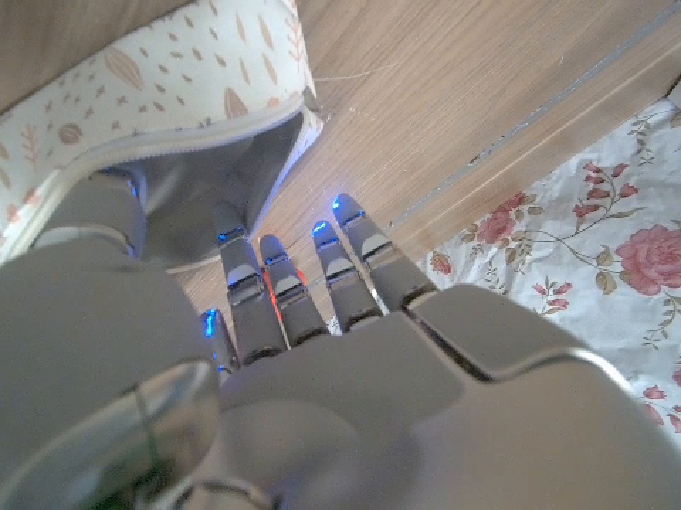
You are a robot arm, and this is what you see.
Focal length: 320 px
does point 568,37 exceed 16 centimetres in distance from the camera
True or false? True
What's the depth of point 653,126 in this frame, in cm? Approximately 51.2 centimetres
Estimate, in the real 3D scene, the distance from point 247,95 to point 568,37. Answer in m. Approximately 0.264 metres
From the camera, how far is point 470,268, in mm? Approximately 604 millimetres
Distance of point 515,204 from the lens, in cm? Approximately 58.0 centimetres
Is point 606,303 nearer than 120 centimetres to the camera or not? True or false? True
